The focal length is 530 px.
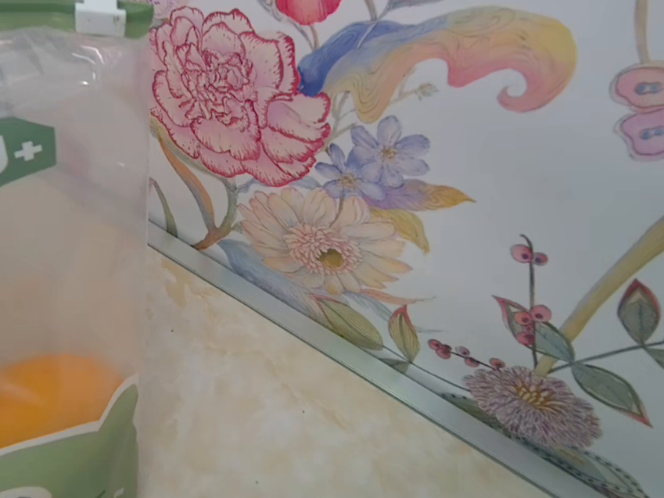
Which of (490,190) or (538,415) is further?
(538,415)

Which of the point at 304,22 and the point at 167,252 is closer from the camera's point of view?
the point at 304,22

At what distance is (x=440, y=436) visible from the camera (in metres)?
0.43

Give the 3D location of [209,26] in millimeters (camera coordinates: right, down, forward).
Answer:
(-81, -134, 329)

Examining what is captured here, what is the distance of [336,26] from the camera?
0.987ft

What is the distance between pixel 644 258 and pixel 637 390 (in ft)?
0.34

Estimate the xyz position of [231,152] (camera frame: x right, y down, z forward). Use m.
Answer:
(-0.080, -0.069, 0.392)

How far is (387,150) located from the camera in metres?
0.34

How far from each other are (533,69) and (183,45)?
0.699 feet

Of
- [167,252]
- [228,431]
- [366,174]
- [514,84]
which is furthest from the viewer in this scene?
[167,252]

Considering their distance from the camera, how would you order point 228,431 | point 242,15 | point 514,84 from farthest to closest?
point 228,431, point 242,15, point 514,84

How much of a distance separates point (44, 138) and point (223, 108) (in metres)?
0.23

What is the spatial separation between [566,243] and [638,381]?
11.0 centimetres

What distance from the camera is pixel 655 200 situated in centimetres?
30.5

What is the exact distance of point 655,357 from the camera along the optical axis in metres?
0.37

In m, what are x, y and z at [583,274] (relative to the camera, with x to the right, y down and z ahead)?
(0.142, 0.014, 0.348)

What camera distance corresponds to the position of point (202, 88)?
1.192ft

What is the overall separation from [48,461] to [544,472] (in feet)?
1.24

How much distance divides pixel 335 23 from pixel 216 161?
149 millimetres

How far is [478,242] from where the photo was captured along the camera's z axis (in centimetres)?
36.1

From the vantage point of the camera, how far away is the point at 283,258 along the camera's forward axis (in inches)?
17.56

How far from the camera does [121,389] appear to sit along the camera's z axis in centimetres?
22.9

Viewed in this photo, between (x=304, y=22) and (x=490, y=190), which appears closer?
(x=304, y=22)
